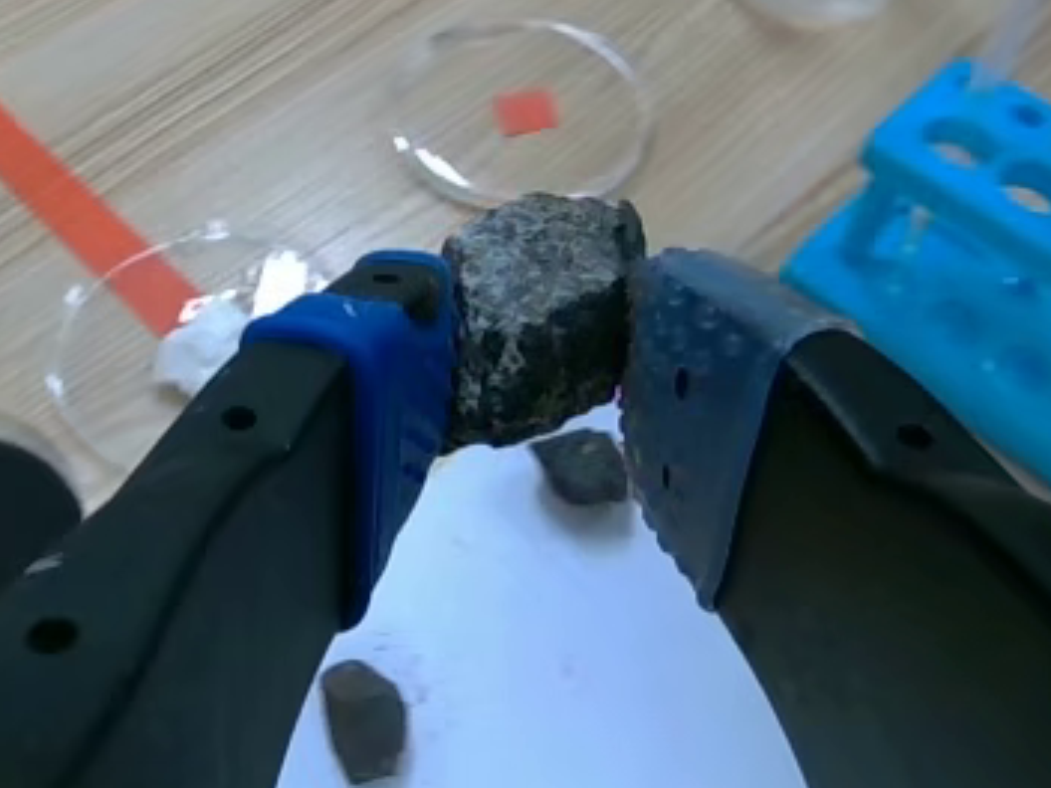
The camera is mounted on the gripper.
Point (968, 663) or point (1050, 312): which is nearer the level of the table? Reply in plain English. Point (1050, 312) is lower.
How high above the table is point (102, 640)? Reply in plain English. It's 222 mm up.
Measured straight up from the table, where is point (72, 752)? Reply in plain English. It's 226 mm up.
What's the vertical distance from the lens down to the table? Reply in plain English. The camera is at 297 mm.
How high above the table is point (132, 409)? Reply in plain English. Its height is 0 mm.
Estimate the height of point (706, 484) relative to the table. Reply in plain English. Its height is 184 mm.
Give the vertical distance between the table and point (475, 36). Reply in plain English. Its height is 0 mm.
